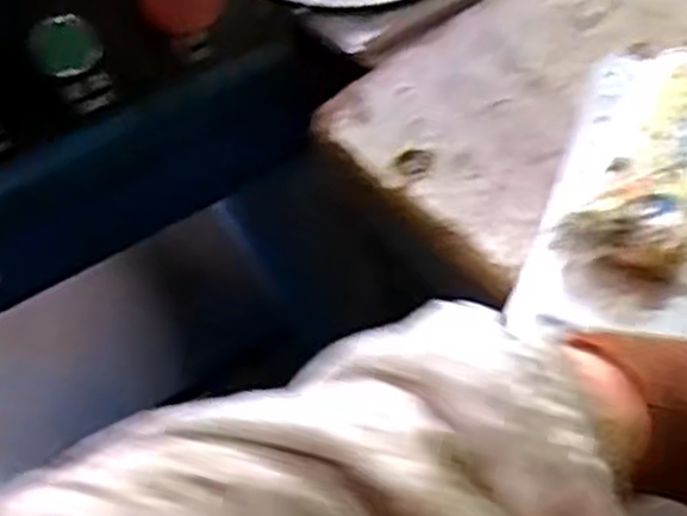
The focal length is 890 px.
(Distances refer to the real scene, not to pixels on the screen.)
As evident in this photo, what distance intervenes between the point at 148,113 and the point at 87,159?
1.69 inches

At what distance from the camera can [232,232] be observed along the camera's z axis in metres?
1.064

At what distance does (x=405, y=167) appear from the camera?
1.536 feet

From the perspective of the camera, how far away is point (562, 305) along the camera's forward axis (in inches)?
15.17

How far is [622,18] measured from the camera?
1.734ft

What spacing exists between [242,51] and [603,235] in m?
0.241

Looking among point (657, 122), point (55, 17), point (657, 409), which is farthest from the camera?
point (55, 17)

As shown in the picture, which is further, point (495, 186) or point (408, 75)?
point (408, 75)

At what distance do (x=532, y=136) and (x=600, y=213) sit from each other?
0.324 feet

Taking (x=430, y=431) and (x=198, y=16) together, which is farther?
(x=198, y=16)

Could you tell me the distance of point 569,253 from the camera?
39.4 cm

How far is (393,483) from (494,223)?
10.43 inches

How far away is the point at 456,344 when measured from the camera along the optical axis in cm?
21.2

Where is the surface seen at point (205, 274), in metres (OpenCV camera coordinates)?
(-0.163, 0.022, 1.092)

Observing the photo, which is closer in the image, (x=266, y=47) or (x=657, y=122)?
(x=657, y=122)

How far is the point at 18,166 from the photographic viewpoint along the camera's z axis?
19.26 inches

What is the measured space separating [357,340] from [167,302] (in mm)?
870

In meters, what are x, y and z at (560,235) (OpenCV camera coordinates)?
(0.099, -0.010, 0.396)

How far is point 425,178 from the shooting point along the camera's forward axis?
0.460 meters

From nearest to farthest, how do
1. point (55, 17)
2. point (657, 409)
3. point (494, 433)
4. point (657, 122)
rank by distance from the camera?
point (494, 433) < point (657, 409) < point (657, 122) < point (55, 17)

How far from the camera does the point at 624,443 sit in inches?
8.48

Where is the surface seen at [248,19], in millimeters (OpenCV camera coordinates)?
(-53, -135, 528)

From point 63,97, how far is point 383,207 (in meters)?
0.175
